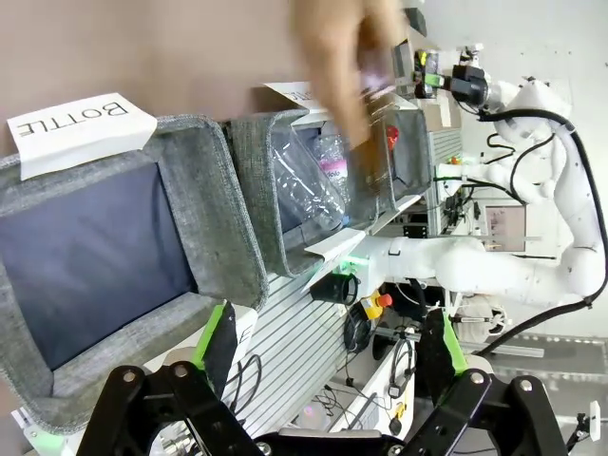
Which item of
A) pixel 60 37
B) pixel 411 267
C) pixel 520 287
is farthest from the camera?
pixel 411 267

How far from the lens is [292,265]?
1.619 feet

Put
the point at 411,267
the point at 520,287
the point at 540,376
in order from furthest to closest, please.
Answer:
1. the point at 540,376
2. the point at 411,267
3. the point at 520,287

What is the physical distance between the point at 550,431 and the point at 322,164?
21.51 inches

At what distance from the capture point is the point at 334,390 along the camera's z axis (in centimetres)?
101.5

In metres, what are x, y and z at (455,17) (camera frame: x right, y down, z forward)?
(1.488, -2.119, 2.686)

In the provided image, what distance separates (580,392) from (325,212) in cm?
346.8

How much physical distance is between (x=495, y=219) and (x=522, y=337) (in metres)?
1.872

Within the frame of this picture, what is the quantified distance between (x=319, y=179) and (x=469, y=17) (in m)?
3.267

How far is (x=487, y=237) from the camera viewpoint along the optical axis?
8.335 feet

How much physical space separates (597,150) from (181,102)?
343.9 cm

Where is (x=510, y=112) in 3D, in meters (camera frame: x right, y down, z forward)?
(0.488, -0.285, 0.677)

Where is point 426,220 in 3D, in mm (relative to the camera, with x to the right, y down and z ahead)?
(749, -75, 2026)

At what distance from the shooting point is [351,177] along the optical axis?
2.129 ft

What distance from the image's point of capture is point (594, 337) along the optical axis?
2.704 metres

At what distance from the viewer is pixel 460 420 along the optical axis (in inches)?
2.98

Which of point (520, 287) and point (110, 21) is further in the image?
point (520, 287)

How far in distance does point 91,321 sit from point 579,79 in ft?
11.818

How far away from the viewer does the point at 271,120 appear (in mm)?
389

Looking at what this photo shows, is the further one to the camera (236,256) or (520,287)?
(520,287)

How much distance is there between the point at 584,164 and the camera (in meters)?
0.551

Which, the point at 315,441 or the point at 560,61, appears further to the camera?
the point at 560,61

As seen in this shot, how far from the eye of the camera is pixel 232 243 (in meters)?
0.387
